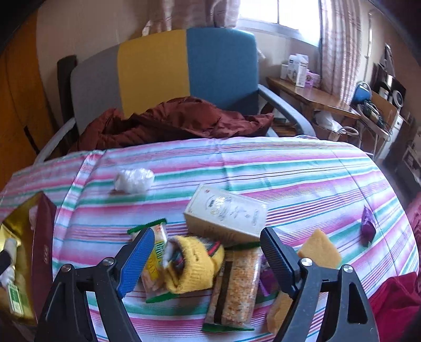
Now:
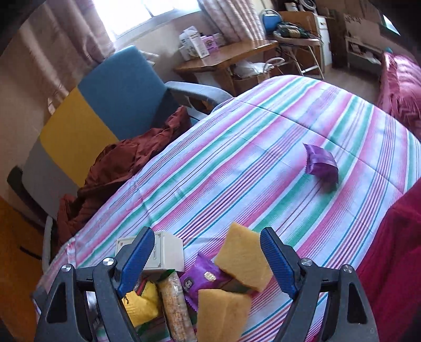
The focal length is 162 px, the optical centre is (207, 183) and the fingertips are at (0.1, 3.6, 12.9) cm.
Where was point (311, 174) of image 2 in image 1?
[361, 227]
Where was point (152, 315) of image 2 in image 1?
[209, 285]
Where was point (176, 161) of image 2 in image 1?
[268, 155]
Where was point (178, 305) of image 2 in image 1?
[255, 282]
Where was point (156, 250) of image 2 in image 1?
[258, 216]
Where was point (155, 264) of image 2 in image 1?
[253, 230]
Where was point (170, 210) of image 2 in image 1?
[253, 190]
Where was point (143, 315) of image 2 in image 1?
[205, 280]
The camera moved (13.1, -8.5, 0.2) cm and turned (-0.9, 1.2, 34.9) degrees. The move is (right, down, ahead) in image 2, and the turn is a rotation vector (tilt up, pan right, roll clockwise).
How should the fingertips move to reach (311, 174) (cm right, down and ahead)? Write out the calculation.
Same point in image 1: (361, 227)
Lens distortion: too large to triangulate
Estimated depth ≈ 18.2 cm
Right of the camera ≈ 13.8 cm
Down from the camera ≈ -1.2 cm
Offset = (right, down, depth) - fingertips = (13.8, -1.2, 18.2) - (0.1, 3.6, 12.9) = (13.7, -4.8, 5.3) cm
Would closing now pinch that exact spot? no
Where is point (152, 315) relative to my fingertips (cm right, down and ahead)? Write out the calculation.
Same point in image 1: (209, 285)
Lens distortion: too large to triangulate
Estimated depth ≈ 14.8 cm
Right of the camera ≈ -7.1 cm
Down from the camera ≈ 17.2 cm
Offset = (right, down, depth) - fingertips = (-7.1, 17.2, 14.8) - (0.1, 3.6, 12.9) = (-7.2, 13.6, 1.9) cm
Would closing now pinch that exact spot? no
